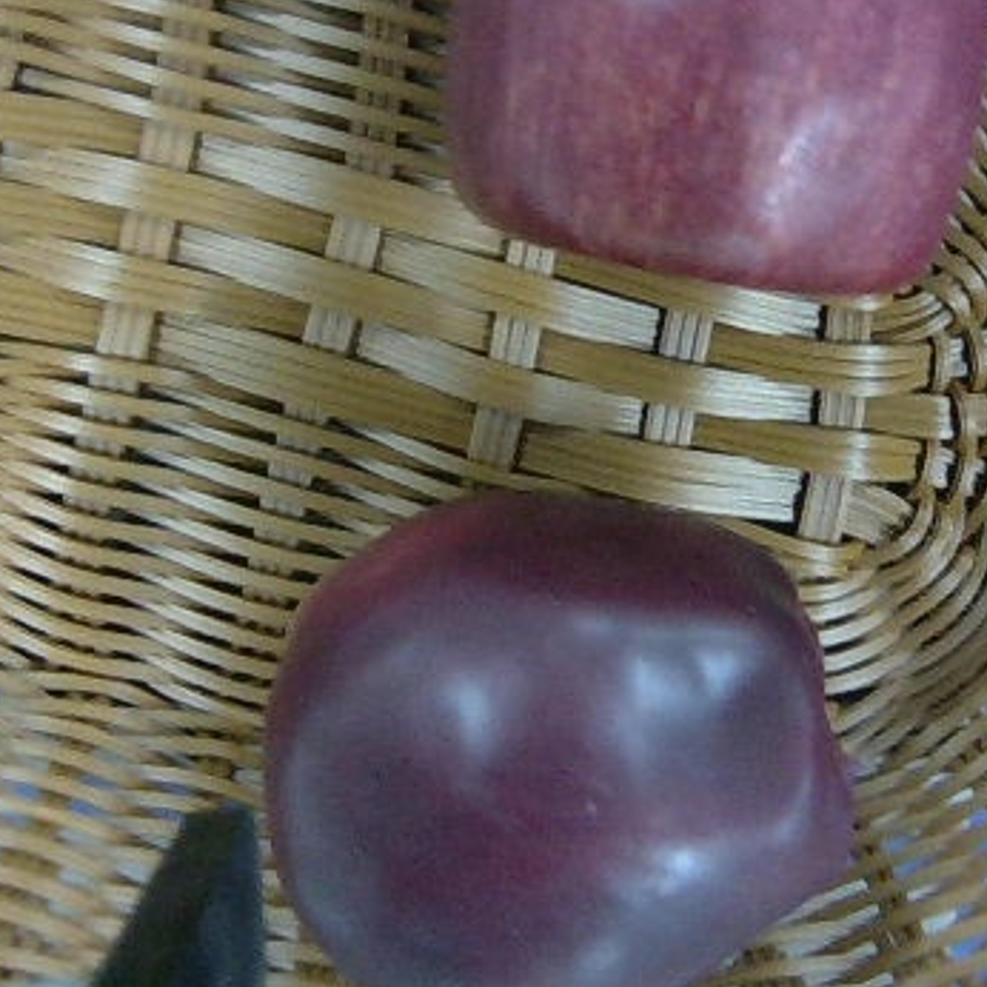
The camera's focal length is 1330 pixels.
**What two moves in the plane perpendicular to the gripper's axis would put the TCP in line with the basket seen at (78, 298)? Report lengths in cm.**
9.5 left, then 5.9 up

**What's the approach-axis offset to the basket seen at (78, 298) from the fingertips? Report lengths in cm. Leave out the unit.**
7.6

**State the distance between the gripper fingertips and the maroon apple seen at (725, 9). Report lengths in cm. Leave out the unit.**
9.9

